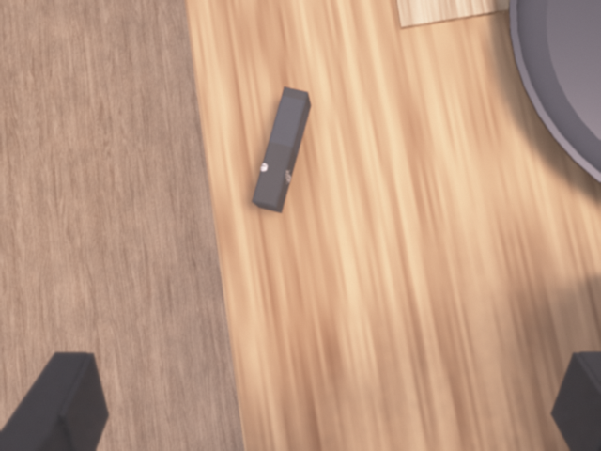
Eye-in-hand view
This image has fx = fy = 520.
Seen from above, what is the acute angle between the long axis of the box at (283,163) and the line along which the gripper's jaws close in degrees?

75°

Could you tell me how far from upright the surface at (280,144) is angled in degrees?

90°

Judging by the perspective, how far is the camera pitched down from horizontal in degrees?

81°

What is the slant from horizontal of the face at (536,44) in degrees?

18°

